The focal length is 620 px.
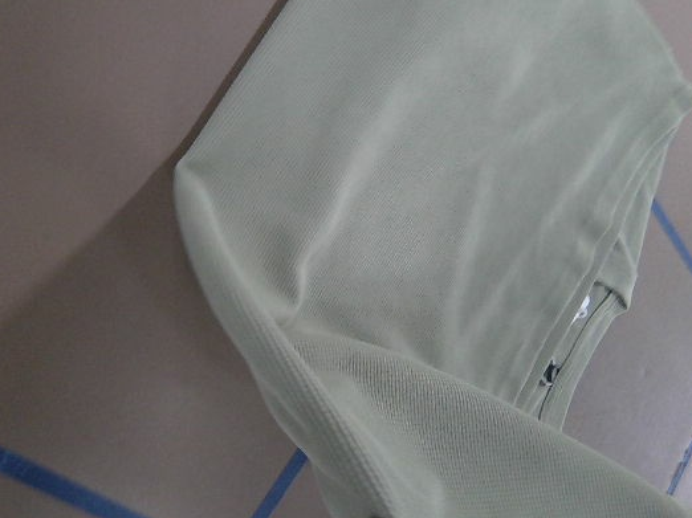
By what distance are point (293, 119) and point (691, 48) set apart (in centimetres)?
38.9

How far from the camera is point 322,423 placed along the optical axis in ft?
0.662

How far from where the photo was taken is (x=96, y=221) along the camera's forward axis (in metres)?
0.295

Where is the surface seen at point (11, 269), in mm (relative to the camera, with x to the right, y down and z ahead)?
(-151, 5, 279)

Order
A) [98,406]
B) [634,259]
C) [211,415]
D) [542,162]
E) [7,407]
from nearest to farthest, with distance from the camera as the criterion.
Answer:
[7,407]
[98,406]
[211,415]
[542,162]
[634,259]

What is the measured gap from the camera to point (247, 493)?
0.354 metres

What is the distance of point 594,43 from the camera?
460 mm

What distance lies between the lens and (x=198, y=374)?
330mm

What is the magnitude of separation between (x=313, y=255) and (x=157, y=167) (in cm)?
10.0

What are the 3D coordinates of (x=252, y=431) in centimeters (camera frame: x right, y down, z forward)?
(-5.3, 9.8, 35.2)

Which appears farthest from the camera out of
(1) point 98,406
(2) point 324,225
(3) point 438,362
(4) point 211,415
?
(3) point 438,362

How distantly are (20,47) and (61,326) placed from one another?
127mm

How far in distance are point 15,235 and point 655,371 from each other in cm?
52.5

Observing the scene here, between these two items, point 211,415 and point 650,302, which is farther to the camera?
point 650,302

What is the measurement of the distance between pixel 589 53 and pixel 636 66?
59 millimetres

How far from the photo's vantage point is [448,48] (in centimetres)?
39.2

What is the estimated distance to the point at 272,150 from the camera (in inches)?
13.28

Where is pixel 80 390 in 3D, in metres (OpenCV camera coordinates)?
(-0.129, 0.064, 0.300)

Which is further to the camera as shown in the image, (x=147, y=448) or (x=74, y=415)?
(x=147, y=448)

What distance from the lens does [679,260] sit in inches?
21.95

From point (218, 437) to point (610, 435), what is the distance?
0.360 m

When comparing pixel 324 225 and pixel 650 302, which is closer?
pixel 324 225

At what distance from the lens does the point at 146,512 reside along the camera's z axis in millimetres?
324
